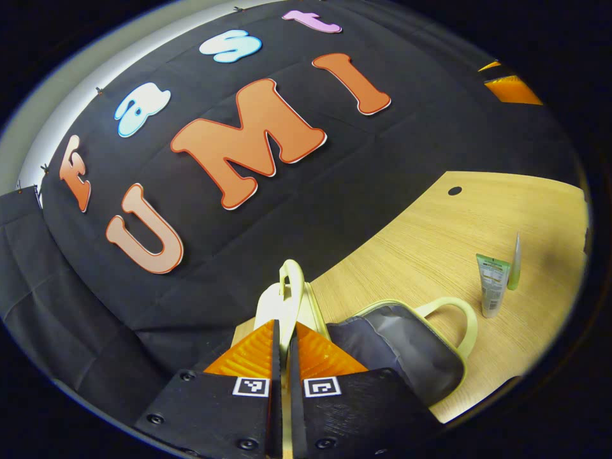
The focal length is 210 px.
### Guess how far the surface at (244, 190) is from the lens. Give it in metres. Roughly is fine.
0.45

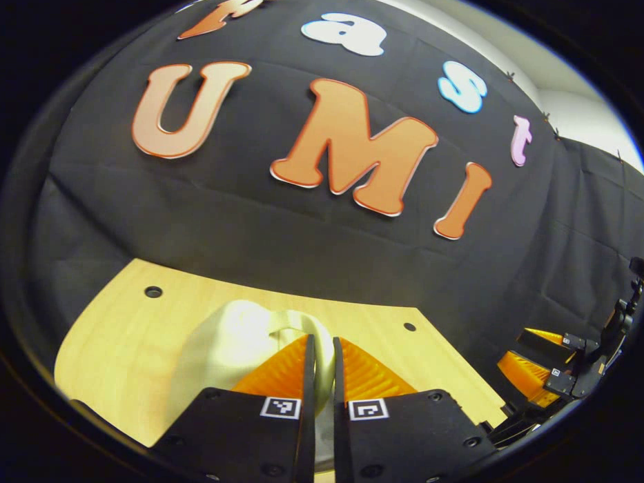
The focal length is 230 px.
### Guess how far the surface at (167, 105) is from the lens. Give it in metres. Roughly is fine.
0.36

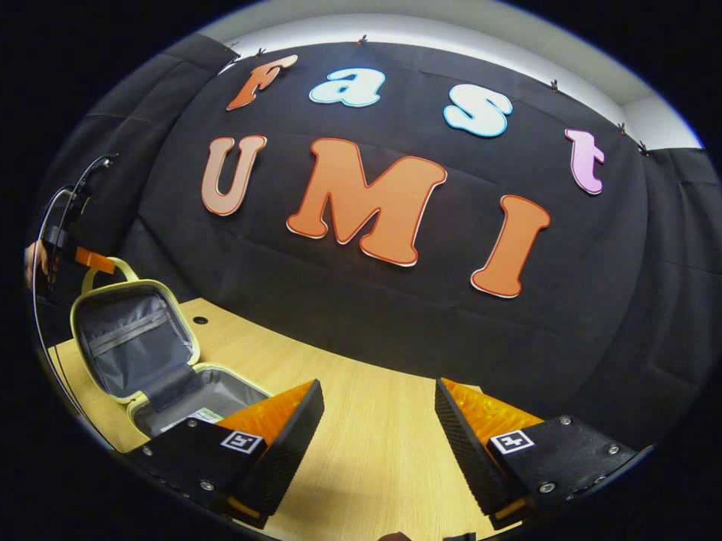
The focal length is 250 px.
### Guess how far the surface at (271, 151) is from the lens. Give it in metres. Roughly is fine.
0.61

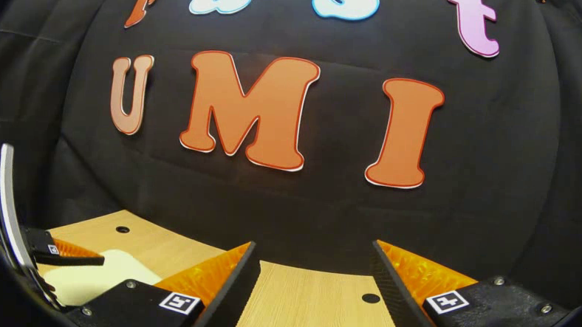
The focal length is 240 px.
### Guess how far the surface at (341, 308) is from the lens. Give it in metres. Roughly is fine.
0.49

